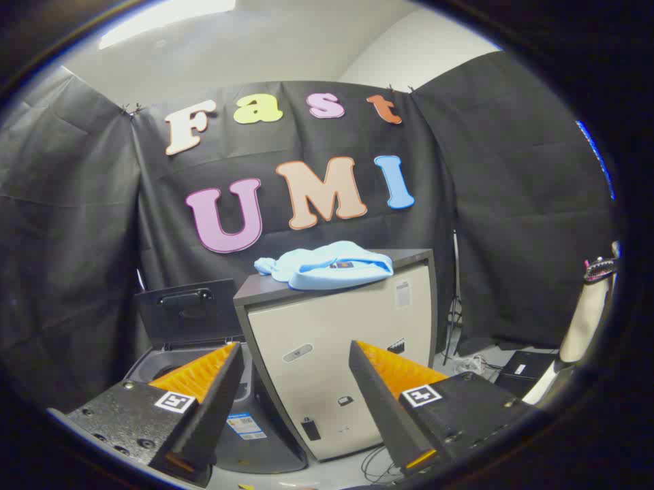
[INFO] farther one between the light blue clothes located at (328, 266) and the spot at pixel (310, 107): spot at pixel (310, 107)
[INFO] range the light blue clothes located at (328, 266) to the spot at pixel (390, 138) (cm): 96
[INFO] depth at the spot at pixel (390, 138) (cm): 98
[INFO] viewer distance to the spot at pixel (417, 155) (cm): 101
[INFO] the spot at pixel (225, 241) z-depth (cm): 78
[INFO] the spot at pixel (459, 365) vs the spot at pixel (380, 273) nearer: spot at pixel (380, 273)
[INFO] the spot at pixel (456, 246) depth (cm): 111
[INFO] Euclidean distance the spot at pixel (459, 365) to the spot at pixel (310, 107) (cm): 193
